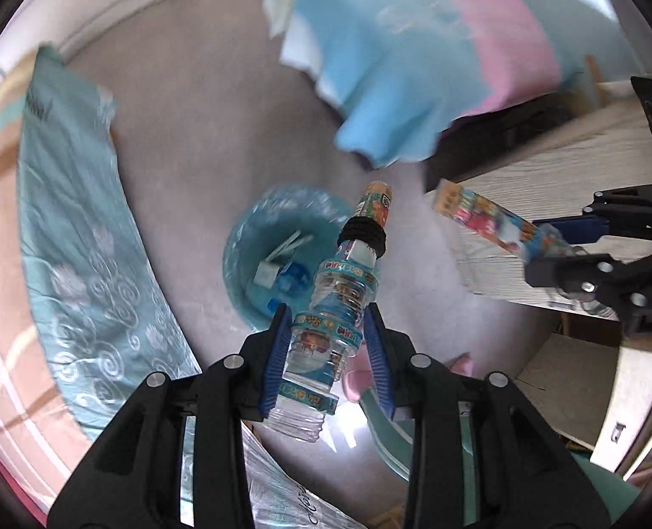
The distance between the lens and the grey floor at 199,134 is 561 mm.
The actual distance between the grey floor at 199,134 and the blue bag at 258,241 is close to 380 mm.
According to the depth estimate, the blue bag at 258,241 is 444 mm from the camera.
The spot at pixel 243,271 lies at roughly 427 mm from the camera.
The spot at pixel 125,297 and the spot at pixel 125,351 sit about 102 mm from each other.
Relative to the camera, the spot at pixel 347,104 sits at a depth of 383 mm.
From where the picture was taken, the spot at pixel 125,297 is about 346 mm away.
